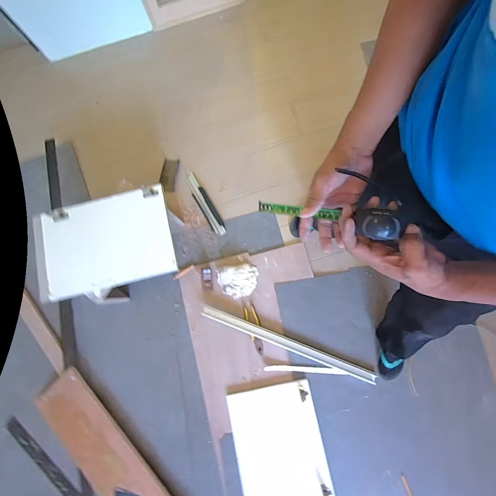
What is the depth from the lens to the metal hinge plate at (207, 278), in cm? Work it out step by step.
Edge pixels: (205, 267), (208, 289)
True span across the view ~ 10.0 cm
Span in the image = sqrt((208 - 205)**2 + (289 - 267)**2) = 22 px
Focal length ~ 270 px
Distance = focal length * true span / span in the image = 270 * 10.0 / 22 = 122.7 cm
